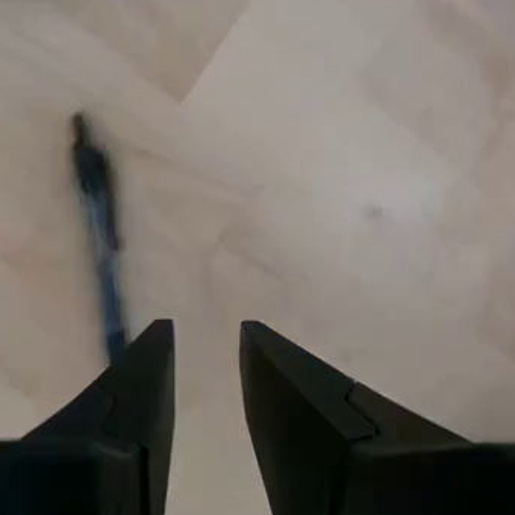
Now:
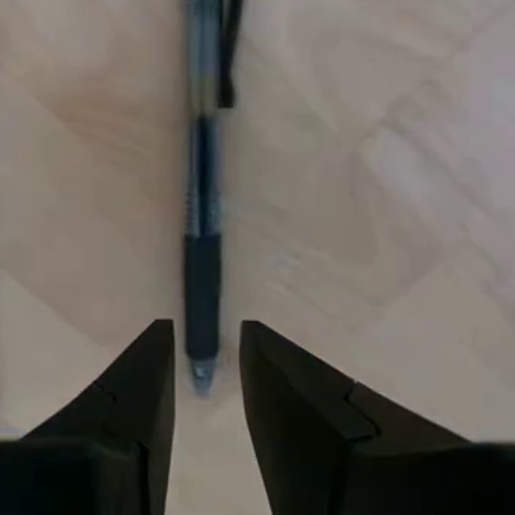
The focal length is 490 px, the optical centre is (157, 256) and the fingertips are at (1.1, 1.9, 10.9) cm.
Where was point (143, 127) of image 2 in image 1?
[67, 270]
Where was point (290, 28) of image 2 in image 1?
[149, 198]
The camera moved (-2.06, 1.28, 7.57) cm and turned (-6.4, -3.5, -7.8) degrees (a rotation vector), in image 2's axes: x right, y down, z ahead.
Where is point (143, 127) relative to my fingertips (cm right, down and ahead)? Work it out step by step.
In image 1: (67, 270)
Lens distortion: small
With the camera's turn undone = (67, 270) rotated by (6.4, 3.5, 7.8) degrees = (100, 205)
Parallax in y = 205 - 127 = 78 px
Pixels from centre = 205 - 256 = -51 px
Depth = (focal length * move down - pixels from centre * move ahead) / parallax = (490 * 1.28 - (-51) * 7.57) / 78 = (627.2 - (-386.07)) / 78 = 1013.27 / 78 = 13.0 cm
Right of the camera = (x - centre x) * depth / focal length = (143 - 157) * 13.0 / 490 = -0.4 cm
Down from the camera = (y - centre y) * depth / focal length = (127 - 256) * 13.0 / 490 = -3.4 cm
Offset = (right, down, depth) - fingertips = (-0.4, -3.4, 13.0) - (1.1, 1.9, 10.9) = (-1.5, -5.3, 2.1) cm
Between the fingers? no
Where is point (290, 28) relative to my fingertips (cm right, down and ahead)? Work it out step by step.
In image 1: (149, 198)
Lens distortion: small
With the camera's turn undone = (149, 198) rotated by (6.4, 3.5, 7.8) degrees = (191, 143)
Parallax in y = 143 - 28 = 115 px
Pixels from centre = 143 - 256 = -113 px
Depth = (focal length * move down - pixels from centre * move ahead) / parallax = (490 * 1.28 - (-113) * 7.57) / 115 = (627.2 - (-855.41)) / 115 = 1482.61 / 115 = 12.9 cm
Right of the camera = (x - centre x) * depth / focal length = (290 - 157) * 12.9 / 490 = 3.5 cm
Down from the camera = (y - centre y) * depth / focal length = (28 - 256) * 12.9 / 490 = -6.0 cm
Offset = (right, down, depth) - fingertips = (3.5, -6.0, 12.9) - (1.1, 1.9, 10.9) = (2.4, -7.9, 2.0) cm
Between the fingers? no
